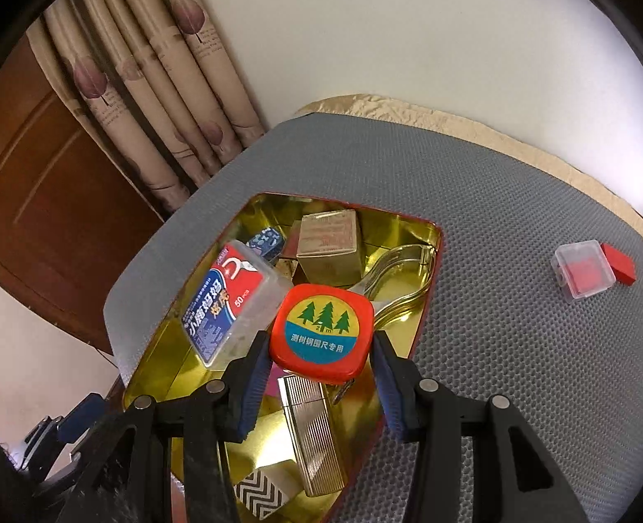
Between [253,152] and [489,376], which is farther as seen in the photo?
[253,152]

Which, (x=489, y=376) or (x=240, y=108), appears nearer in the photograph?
(x=489, y=376)

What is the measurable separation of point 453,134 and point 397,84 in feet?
0.47

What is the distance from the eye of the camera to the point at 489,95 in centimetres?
25.2

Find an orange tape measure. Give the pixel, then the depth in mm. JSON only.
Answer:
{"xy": [320, 326], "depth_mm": 108}

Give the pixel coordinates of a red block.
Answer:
(620, 266)

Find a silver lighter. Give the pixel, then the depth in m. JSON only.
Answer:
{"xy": [315, 429], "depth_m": 0.128}

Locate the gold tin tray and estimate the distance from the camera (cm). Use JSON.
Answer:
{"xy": [403, 330], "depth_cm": 17.5}

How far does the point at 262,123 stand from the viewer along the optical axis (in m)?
0.69

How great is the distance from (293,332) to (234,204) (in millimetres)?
265

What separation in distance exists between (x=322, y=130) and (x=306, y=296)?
35.5cm

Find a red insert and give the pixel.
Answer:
(581, 270)

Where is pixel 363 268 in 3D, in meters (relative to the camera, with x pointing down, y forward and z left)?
(0.006, 0.193, -0.032)

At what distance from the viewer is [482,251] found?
0.19 metres

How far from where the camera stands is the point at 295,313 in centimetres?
11.2

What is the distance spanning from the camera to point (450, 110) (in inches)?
12.70

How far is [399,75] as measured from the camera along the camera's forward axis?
0.33m

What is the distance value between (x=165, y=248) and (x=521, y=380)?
1.423ft

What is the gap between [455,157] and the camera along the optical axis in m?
0.27

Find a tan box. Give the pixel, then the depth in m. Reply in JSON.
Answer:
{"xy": [329, 248], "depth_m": 0.182}

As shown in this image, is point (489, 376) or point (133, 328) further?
point (133, 328)

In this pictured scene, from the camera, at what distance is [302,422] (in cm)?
12.9

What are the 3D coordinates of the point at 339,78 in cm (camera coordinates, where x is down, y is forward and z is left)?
(-36.3, 40.8, -3.6)
